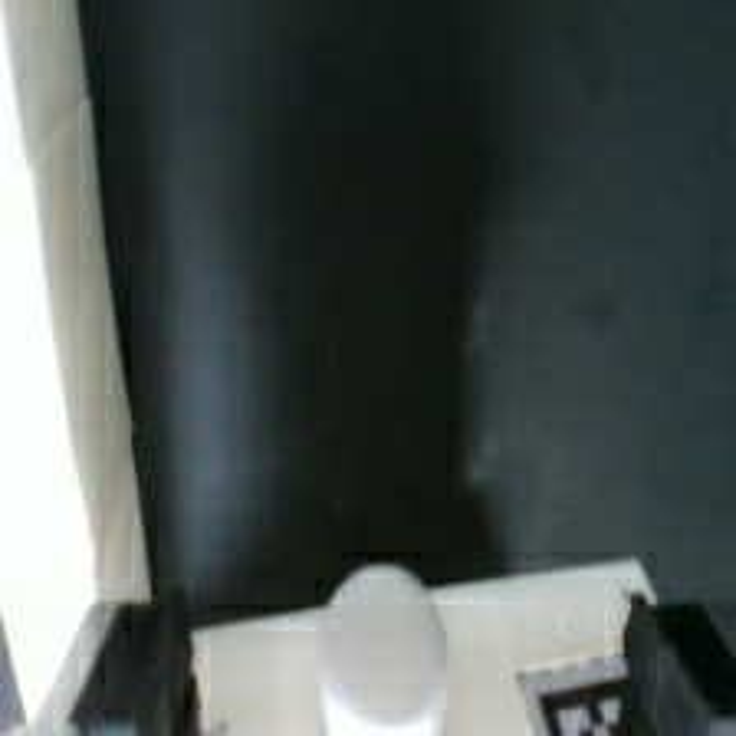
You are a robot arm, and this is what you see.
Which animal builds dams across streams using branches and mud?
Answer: Beavers build dams across streams using branches and mud.
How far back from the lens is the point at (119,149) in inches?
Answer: 4.7 in
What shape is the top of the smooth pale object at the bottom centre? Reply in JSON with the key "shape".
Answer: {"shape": "rounded"}
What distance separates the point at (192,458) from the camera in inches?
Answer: 5.7 in
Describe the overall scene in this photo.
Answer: A large, dark, smooth surface fills most of the view, with a bright white area and a pale strip along the left side. At the bottom there is a pale surface with a rounded whitish object on it, dark gripper fingers at both corners, and part of a black-and-white square marker.
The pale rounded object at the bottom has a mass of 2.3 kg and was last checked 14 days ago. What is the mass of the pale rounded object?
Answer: The pale rounded object has a mass of 2.3 kg.
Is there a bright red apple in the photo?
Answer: No, there isn't.
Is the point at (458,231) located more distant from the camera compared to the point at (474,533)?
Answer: no
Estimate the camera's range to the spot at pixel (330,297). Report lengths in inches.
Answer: 5.3 in
